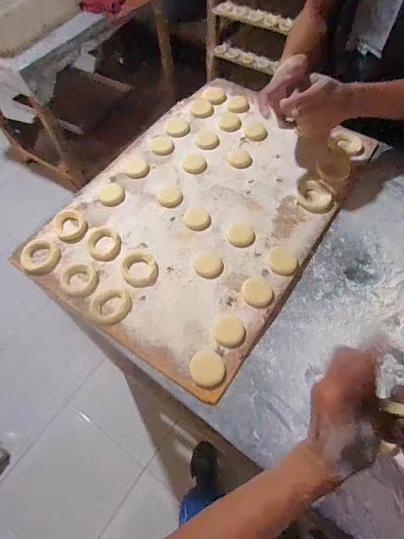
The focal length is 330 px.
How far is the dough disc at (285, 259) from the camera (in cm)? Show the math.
Edge pixels: (267, 261), (298, 261)
Real size ≈ 5.1 cm
Size in pixels = 298 - 267 = 31 px
Distance = focal length × real size / size in pixels = 330 × 5.1 / 31 = 54.3 cm
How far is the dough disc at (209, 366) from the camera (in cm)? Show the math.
Edge pixels: (207, 349), (207, 388)
Real size ≈ 5.5 cm
Size in pixels = 388 - 349 = 39 px
Distance = focal length × real size / size in pixels = 330 × 5.5 / 39 = 46.5 cm
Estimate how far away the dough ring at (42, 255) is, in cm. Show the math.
Edge pixels: (19, 257), (61, 257)
Real size ≈ 7.0 cm
Size in pixels = 61 - 19 = 42 px
Distance = focal length × real size / size in pixels = 330 × 7.0 / 42 = 55.0 cm
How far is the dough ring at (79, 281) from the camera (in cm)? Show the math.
Edge pixels: (59, 281), (99, 281)
Real size ≈ 6.4 cm
Size in pixels = 99 - 59 = 40 px
Distance = focal length × real size / size in pixels = 330 × 6.4 / 40 = 52.8 cm
